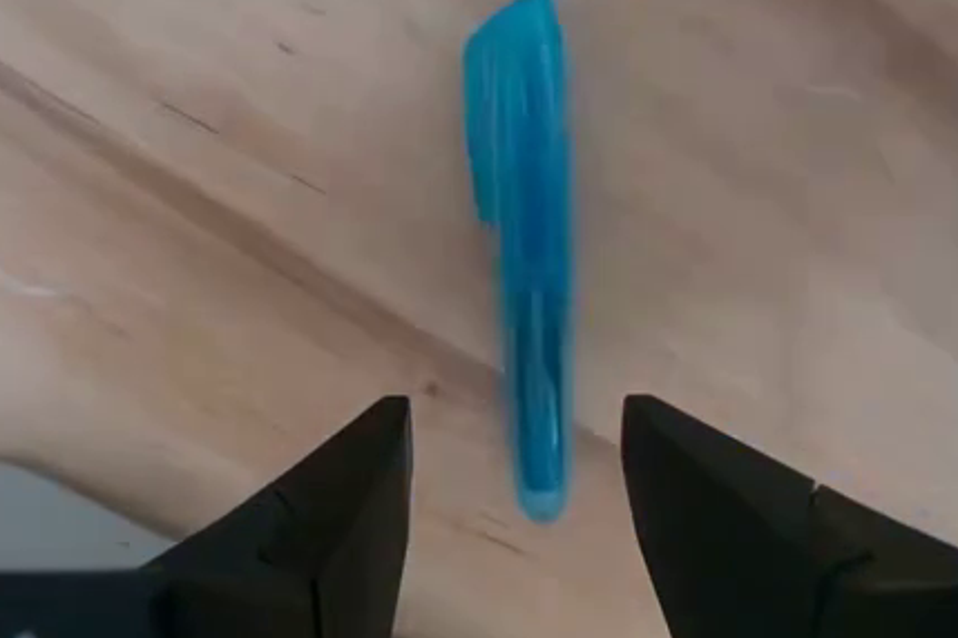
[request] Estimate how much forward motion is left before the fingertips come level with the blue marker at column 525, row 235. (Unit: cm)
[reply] 1.2 centimetres ahead.
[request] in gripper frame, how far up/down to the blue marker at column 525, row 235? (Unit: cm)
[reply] Go 2.8 centimetres up.
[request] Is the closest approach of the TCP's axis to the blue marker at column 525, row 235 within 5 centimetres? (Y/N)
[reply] Y
